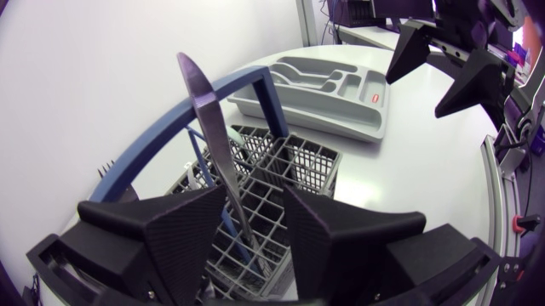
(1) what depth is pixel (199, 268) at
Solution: 0.07 m.
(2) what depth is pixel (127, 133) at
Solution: 0.50 m.
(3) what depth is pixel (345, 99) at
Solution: 0.37 m.
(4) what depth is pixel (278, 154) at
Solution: 0.19 m.
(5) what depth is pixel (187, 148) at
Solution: 0.44 m.
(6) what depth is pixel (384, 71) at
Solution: 0.52 m.
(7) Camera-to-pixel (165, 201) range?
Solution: 0.06 m.
